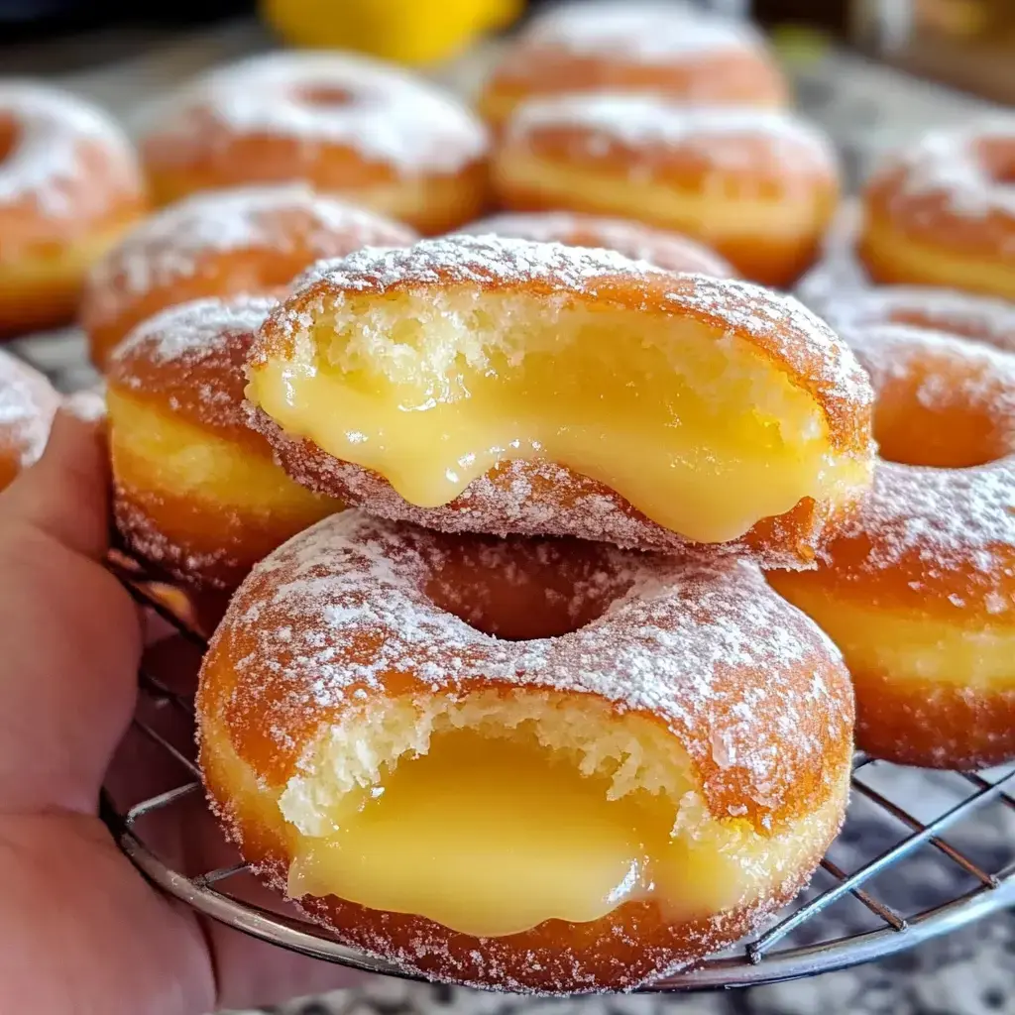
1. What's the physical length of the bitten donut @ <522, 750>? Roughly is fine.
Roughly 88 millimetres at its longest.
2. How far into the scene is the bitten donut @ <522, 750>, counting from the camera? Roughly is fine.
Roughly 238 millimetres from the viewpoint.
